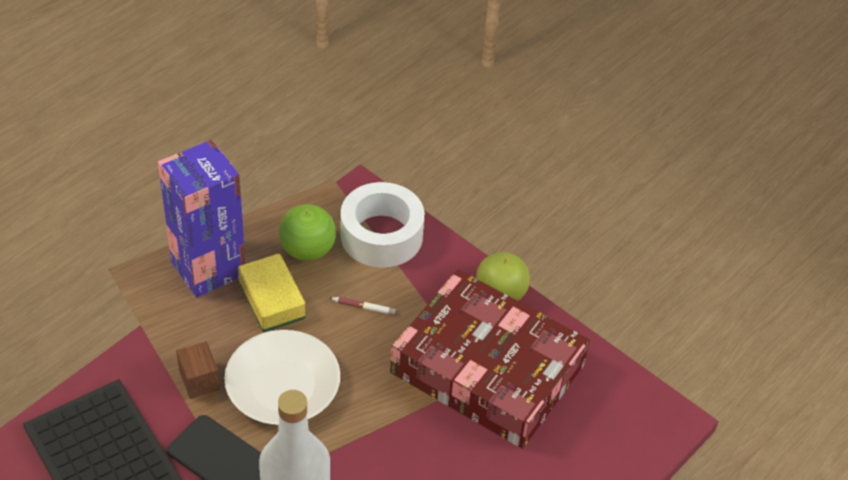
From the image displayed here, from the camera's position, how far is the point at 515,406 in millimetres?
1747

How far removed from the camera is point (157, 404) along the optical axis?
5.885ft

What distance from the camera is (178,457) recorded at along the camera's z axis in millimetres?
1735

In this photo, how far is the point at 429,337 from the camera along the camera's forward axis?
1809 mm

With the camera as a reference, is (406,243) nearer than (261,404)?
No

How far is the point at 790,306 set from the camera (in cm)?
281.7

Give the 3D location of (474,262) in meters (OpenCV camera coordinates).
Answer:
(0.070, 0.031, 1.971)

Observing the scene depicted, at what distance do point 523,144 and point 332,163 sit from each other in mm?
416

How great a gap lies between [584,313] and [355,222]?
0.95 metres

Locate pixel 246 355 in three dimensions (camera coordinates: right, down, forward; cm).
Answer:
(-22.8, 14.9, 182.9)

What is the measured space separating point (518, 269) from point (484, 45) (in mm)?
1387

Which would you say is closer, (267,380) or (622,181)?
(267,380)

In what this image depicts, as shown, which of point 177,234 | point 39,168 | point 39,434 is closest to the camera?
point 39,434

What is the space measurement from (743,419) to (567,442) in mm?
947

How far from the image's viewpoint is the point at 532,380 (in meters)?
1.77

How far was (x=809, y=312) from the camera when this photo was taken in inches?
110.61

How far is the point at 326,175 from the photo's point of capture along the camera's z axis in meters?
2.98

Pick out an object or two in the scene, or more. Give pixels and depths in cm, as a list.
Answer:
- box (203, 216): 179.8 cm
- phone (215, 452): 174.2 cm
